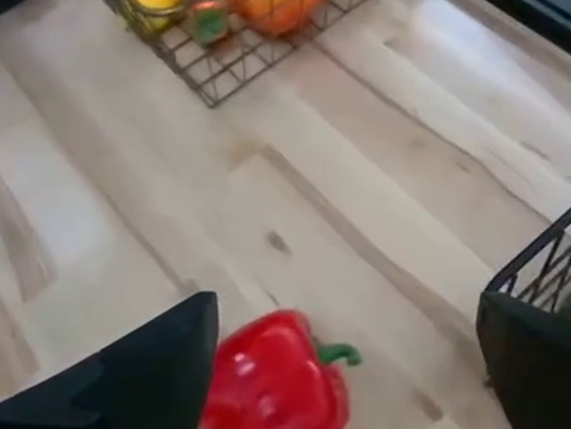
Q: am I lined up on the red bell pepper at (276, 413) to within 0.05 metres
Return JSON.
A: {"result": false}
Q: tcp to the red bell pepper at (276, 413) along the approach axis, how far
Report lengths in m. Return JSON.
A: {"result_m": 0.086}
